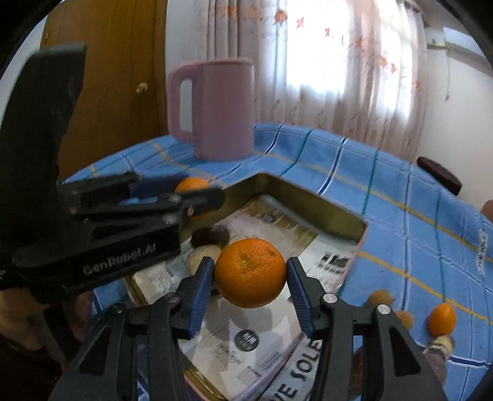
From where the picture was taken, the big orange at 250,267 is about 10 centimetres away.
The distance between the lens and the pink jug at 221,134 is 35 centimetres.
In reality, the big orange at 250,267 is 4 centimetres wide.
The image puts the small dark brown fruit at 218,234 at a depth of 17 centimetres.
A straight line from the big orange at 250,267 to the pink jug at 221,134 would be 31 centimetres long.
